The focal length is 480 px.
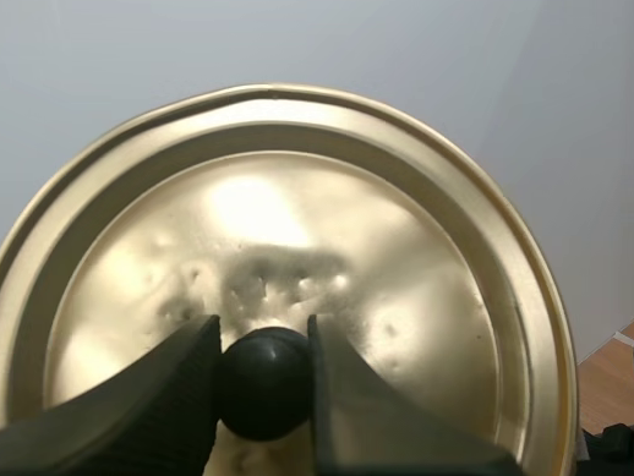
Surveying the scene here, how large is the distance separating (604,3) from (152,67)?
1.720 feet

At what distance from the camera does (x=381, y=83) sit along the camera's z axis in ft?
1.567

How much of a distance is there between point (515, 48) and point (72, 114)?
461 mm

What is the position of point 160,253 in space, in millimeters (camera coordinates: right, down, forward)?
(-49, 5, 149)

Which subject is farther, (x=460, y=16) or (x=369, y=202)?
(x=460, y=16)

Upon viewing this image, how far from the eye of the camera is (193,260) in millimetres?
149

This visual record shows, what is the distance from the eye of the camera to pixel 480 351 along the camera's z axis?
0.474 ft

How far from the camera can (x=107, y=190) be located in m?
0.145

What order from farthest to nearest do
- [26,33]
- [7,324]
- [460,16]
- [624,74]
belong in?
[624,74]
[460,16]
[26,33]
[7,324]

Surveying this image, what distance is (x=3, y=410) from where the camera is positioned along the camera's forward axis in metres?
0.133

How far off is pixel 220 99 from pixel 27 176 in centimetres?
31.8

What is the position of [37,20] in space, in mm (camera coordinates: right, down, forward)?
(-220, -171, 362)

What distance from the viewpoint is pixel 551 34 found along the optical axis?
1.756 ft

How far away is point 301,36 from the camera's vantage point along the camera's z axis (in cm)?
43.8

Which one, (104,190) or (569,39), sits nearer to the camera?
(104,190)

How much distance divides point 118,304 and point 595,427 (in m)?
0.636

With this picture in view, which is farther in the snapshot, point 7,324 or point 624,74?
point 624,74

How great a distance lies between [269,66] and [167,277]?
1.094 ft

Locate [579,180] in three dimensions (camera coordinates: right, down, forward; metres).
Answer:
(0.333, -0.073, 0.599)

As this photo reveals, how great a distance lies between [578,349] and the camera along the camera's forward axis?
673mm

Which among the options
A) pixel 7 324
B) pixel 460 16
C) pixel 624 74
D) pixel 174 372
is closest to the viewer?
pixel 174 372

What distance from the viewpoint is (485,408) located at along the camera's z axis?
0.142 metres

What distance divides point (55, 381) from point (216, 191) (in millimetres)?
75
